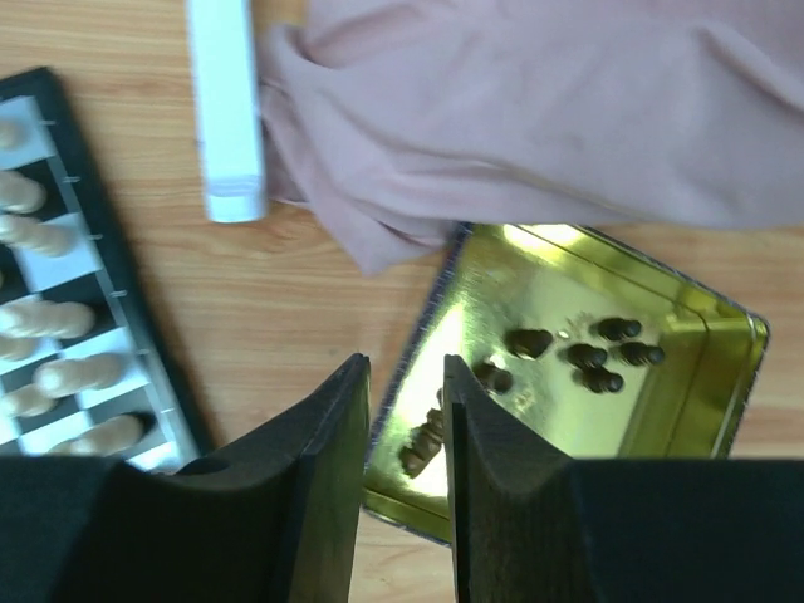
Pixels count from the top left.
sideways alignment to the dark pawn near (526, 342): Right 0.061 m
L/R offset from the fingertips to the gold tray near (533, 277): Right 0.068 m
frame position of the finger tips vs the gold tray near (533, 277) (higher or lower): Lower
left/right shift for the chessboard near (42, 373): Left 0.155 m
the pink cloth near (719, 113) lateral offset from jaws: Right 0.103 m
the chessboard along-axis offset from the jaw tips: 0.038 m
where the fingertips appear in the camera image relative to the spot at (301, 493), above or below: Above
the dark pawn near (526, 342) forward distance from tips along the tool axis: 0.094 m
